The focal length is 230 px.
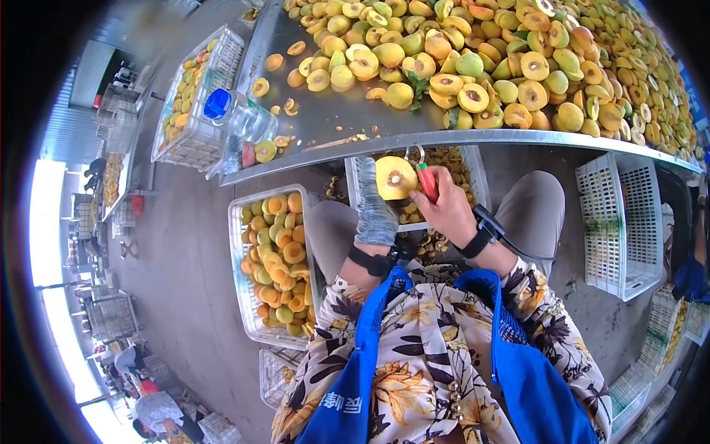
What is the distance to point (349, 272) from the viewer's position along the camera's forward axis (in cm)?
34.2

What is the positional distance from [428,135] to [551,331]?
0.38 m

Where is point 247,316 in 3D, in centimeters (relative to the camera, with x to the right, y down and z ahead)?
(-48.2, 32.5, 70.5)

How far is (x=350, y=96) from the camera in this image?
468 millimetres

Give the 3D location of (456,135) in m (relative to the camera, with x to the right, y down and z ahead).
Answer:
(0.142, -0.168, 0.364)

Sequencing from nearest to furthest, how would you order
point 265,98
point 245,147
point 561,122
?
point 561,122, point 245,147, point 265,98

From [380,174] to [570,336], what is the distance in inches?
14.61

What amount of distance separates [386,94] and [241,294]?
0.79 metres

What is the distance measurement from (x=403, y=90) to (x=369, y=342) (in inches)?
17.72

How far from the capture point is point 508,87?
32.7 cm

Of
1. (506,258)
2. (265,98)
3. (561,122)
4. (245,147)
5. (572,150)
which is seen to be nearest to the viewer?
(506,258)

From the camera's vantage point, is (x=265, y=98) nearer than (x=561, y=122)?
No

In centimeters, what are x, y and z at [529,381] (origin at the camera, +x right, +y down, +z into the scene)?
(14.8, 14.7, 14.5)

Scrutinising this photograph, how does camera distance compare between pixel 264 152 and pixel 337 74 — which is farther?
pixel 264 152

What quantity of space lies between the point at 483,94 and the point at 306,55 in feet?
1.67

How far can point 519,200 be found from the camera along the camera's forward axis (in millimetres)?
400

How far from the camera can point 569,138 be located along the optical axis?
31.2 centimetres

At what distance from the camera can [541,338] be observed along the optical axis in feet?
0.71

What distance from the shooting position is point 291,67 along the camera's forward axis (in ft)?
1.71

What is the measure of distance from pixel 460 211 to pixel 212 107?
47.0 centimetres

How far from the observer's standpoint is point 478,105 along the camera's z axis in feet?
1.16

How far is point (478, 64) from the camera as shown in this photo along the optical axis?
332 mm

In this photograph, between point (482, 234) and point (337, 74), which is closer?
point (482, 234)
